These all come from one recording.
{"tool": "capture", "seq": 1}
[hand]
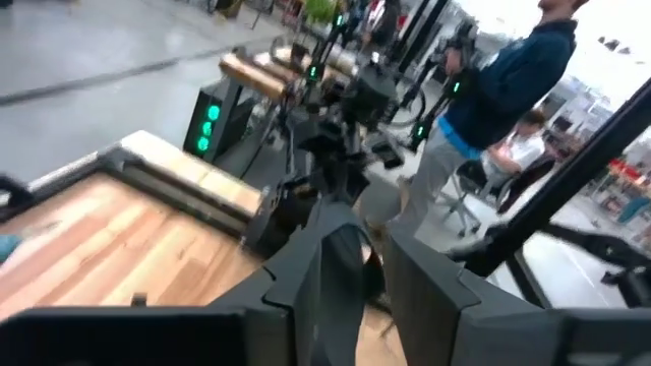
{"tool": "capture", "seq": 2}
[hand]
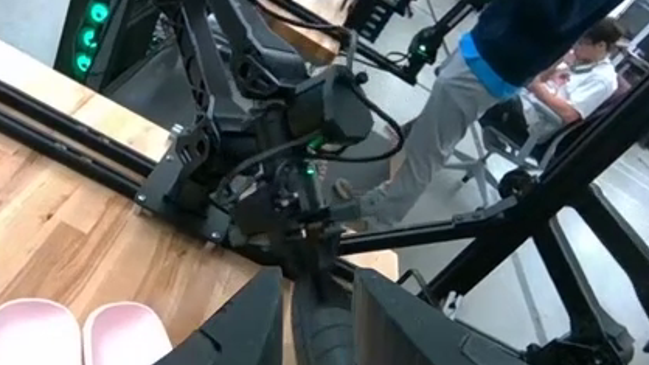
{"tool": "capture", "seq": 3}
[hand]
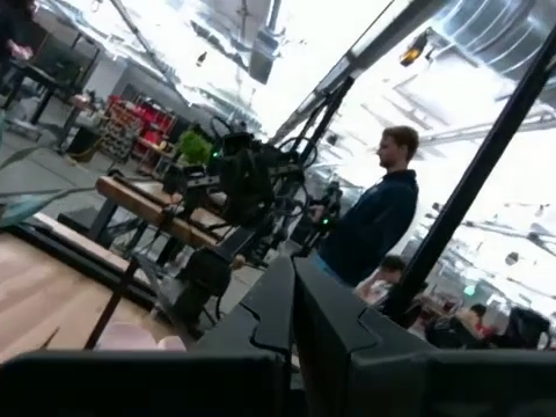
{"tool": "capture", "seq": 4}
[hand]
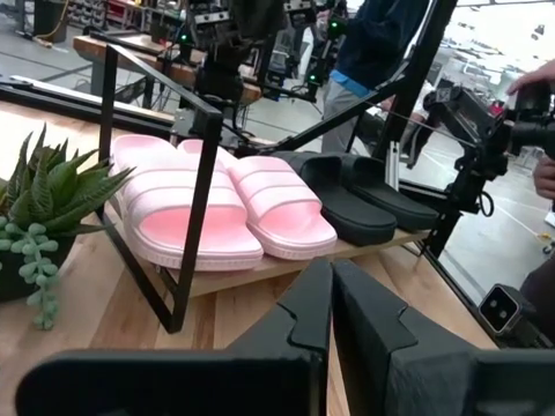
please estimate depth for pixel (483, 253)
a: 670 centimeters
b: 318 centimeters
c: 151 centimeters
b
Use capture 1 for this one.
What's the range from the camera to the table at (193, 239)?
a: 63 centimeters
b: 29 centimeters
a
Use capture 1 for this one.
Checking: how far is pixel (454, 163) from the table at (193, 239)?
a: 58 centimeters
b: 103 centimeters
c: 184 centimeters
c
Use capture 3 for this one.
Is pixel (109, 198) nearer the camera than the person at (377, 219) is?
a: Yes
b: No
a
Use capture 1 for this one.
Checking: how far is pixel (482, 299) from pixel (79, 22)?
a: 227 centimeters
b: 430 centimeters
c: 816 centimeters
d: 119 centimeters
b
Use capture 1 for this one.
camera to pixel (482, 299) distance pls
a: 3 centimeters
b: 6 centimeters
b
